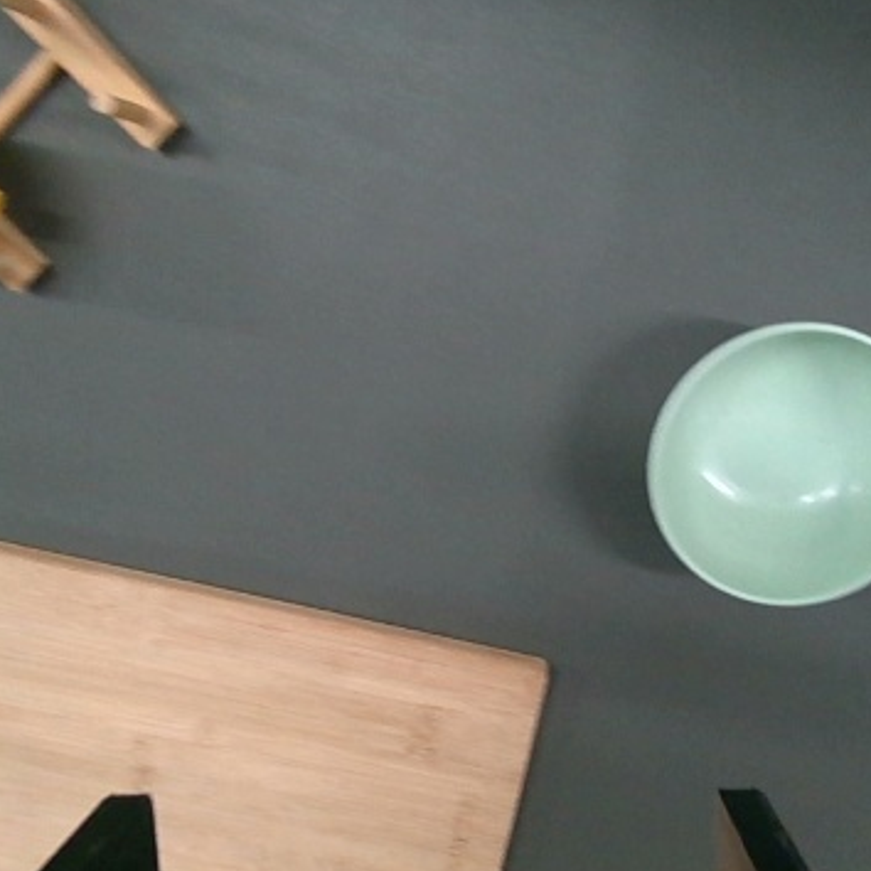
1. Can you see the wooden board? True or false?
true
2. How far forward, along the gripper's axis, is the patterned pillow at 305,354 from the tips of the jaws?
no patterned pillow visible
